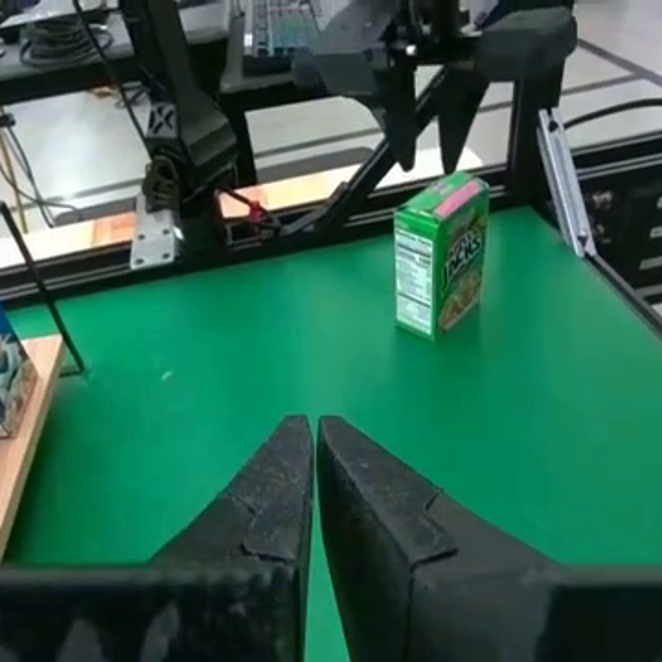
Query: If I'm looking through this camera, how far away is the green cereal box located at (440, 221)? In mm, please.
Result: Depth: 446 mm.
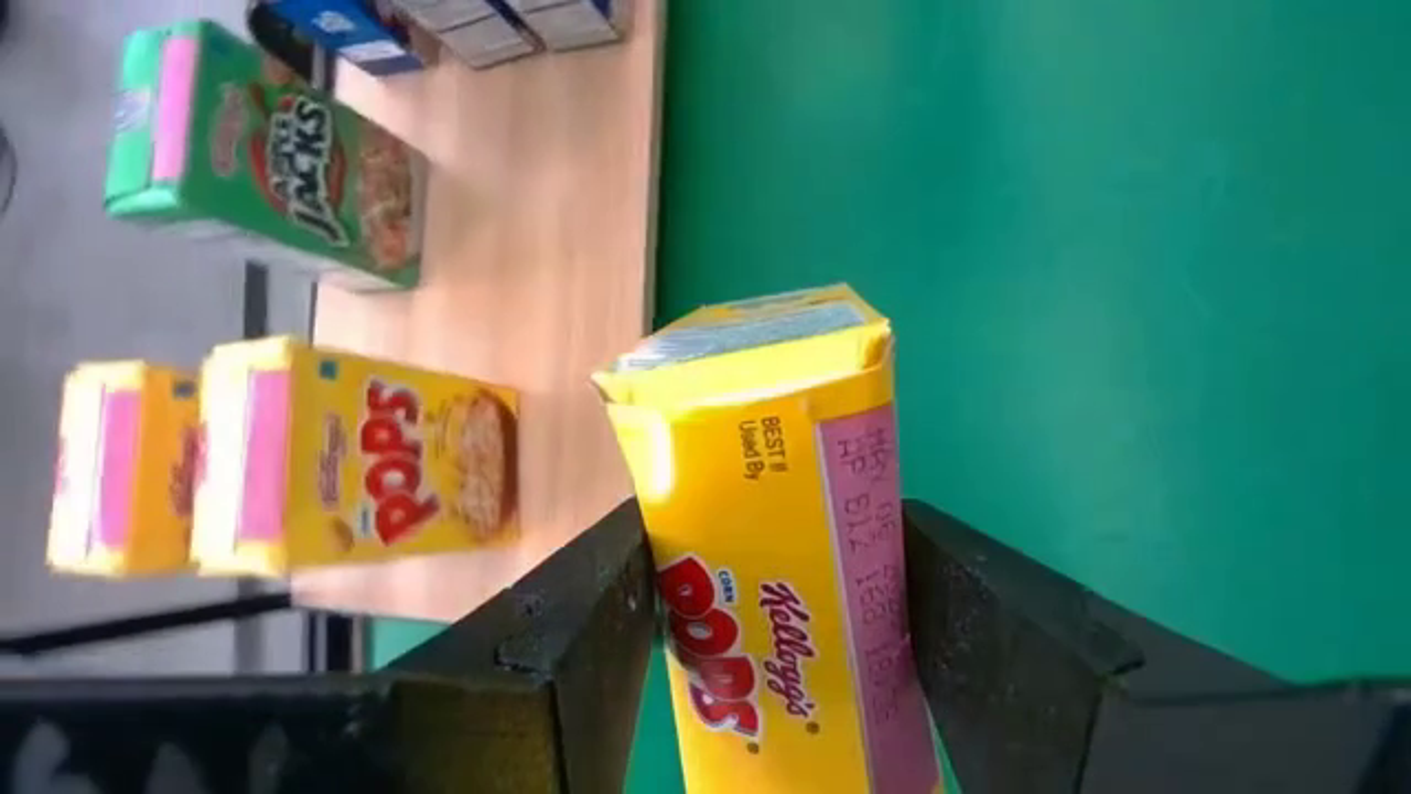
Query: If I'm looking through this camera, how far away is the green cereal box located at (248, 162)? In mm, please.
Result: Depth: 279 mm.
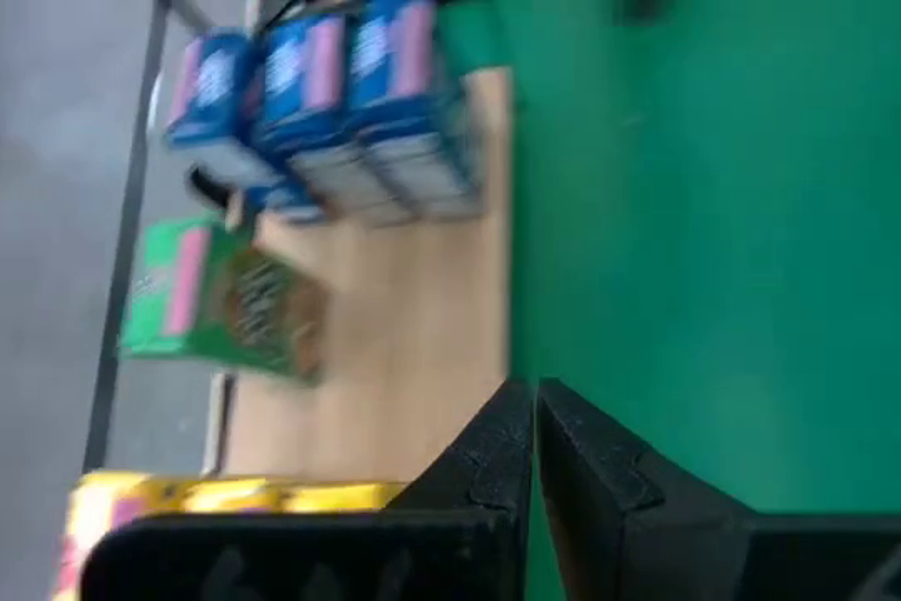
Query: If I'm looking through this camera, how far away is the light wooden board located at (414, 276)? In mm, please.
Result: Depth: 374 mm.
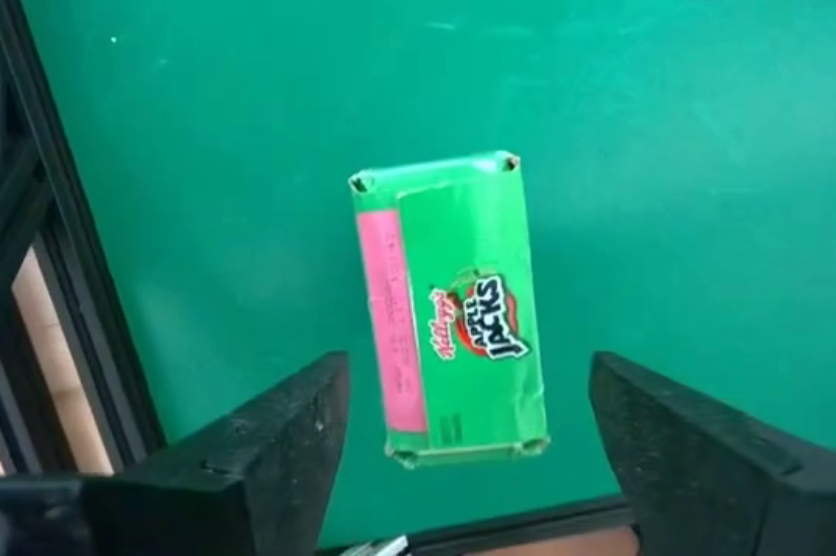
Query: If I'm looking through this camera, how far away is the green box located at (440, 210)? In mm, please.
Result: Depth: 122 mm.
